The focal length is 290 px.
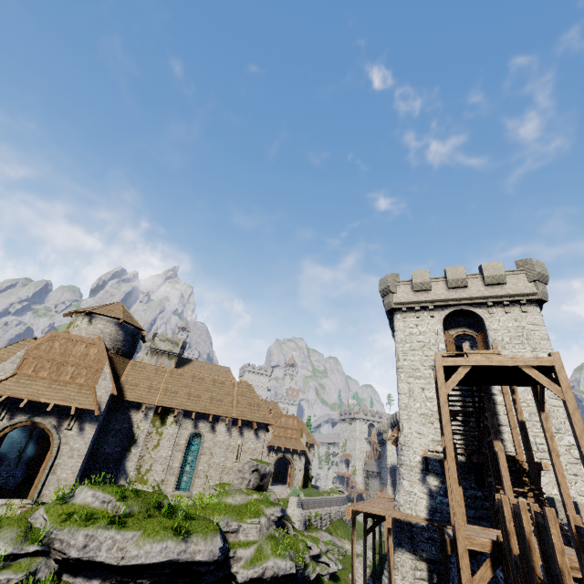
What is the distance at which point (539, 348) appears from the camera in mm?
19484

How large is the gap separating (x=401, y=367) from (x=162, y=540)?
693 inches

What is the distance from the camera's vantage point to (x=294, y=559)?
17.2m

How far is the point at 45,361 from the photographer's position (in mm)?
18406

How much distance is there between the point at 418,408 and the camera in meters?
20.3

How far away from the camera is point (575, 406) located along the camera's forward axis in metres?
9.83

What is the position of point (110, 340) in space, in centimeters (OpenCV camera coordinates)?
(-1447, 390, 2333)

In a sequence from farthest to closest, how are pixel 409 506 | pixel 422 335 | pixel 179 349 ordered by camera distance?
pixel 179 349 > pixel 422 335 > pixel 409 506

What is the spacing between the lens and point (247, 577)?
14.4 meters

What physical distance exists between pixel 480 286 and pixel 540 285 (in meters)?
3.67

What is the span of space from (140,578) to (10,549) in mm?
4863

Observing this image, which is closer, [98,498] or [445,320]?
[98,498]

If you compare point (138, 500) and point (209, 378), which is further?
point (209, 378)

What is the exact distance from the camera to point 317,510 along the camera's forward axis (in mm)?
33156

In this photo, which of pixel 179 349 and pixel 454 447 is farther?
pixel 179 349

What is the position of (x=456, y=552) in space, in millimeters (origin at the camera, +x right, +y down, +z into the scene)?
(6341, 10030, 11242)

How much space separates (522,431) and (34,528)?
2178cm

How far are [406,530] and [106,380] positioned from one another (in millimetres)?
20523

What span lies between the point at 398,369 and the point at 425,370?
6.25 feet

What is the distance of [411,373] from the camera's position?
21688mm

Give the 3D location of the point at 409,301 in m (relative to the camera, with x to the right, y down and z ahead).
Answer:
(9.62, 0.79, 23.95)

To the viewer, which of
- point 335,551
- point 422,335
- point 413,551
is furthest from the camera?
point 335,551

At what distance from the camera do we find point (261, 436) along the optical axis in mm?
24250
